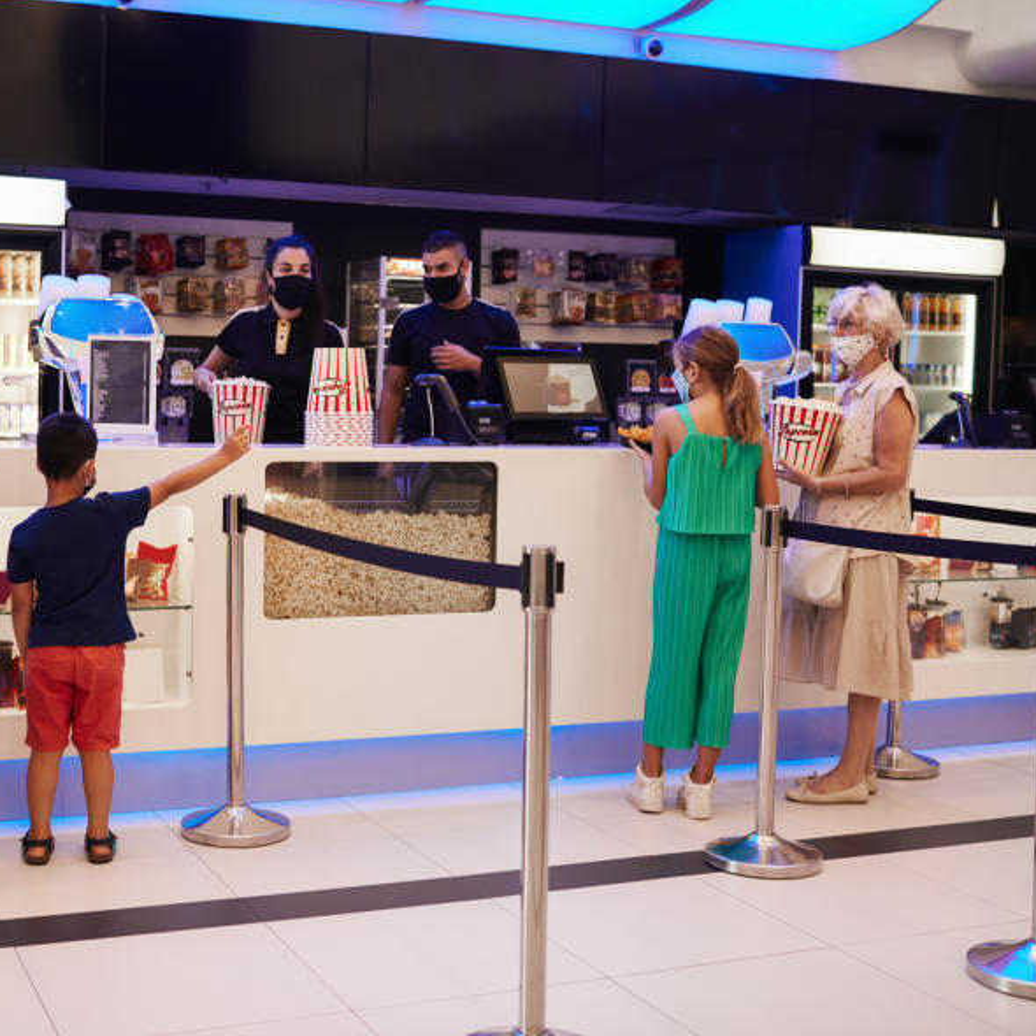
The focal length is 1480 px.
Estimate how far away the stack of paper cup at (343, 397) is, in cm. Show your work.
Opposite edges: (339, 347), (339, 447)
Physical size ≈ 30.1 cm
Size in the image = 447 - 347 = 100 px
Depth = focal length · physical size / size in the image = 1480 · 30.1 / 100 = 445.5 cm
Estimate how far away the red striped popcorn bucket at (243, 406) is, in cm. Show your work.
Opposite edges: (254, 379), (254, 443)
Physical size ≈ 18.7 cm
Size in the image = 443 - 379 = 64 px
Depth = focal length · physical size / size in the image = 1480 · 18.7 / 64 = 432.4 cm
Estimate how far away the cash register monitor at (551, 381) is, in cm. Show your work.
Opposite edges: (499, 384), (600, 386)
Physical size ≈ 33.8 cm
Size in the image = √((600 - 499)² + (386 - 384)²) = 101 px
Depth = focal length · physical size / size in the image = 1480 · 33.8 / 101 = 495.3 cm
